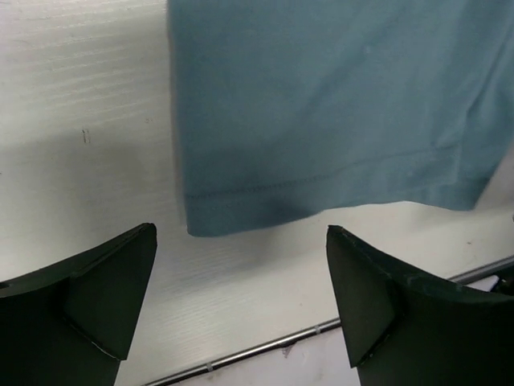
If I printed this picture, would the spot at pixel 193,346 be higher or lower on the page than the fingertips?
lower
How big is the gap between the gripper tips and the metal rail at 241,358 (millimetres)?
159mm
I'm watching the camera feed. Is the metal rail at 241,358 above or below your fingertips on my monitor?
below
